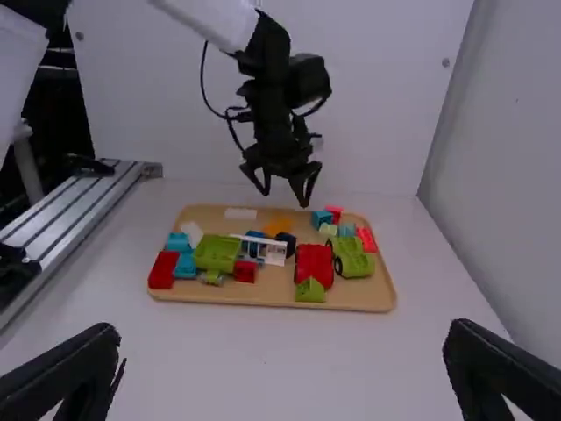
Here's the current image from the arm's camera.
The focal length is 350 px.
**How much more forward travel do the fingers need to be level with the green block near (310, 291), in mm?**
330 mm

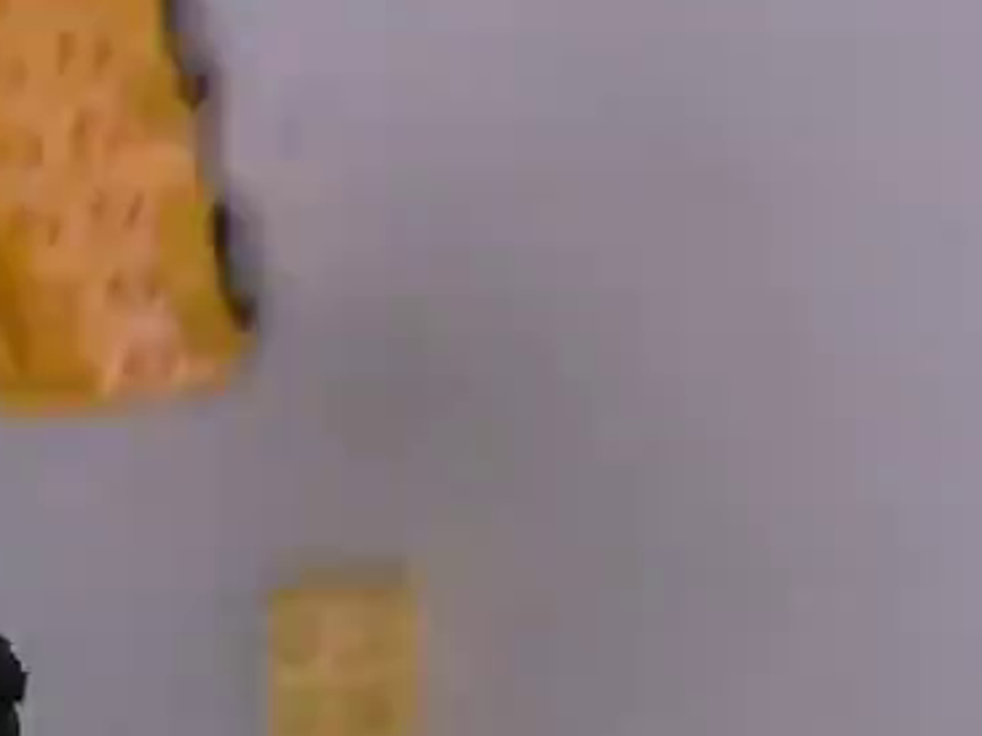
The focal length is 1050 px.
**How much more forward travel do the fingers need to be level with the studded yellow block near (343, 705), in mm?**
91 mm

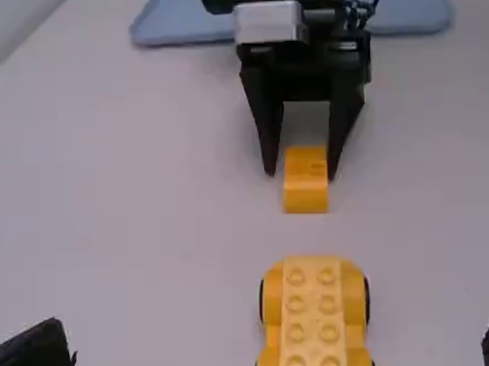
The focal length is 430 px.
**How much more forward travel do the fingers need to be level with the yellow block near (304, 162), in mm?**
226 mm

